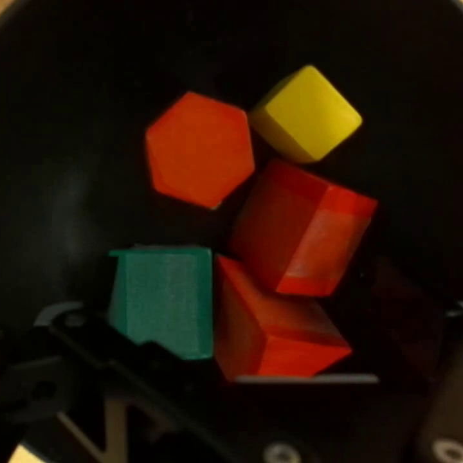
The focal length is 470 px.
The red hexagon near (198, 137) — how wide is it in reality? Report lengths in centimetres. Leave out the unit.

3.8

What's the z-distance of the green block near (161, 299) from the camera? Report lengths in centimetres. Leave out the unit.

16.5

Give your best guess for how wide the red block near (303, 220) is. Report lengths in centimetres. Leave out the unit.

4.5

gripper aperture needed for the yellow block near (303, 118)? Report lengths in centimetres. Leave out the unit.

2.9

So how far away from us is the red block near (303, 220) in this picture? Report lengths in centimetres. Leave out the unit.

15.4

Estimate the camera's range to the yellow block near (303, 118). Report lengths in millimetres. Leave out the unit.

160

